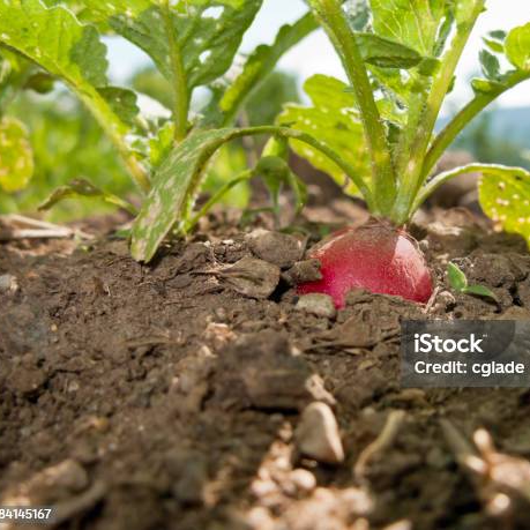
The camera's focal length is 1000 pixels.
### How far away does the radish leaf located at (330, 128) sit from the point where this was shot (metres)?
0.288

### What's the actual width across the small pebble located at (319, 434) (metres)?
0.008

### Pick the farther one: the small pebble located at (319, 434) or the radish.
radish

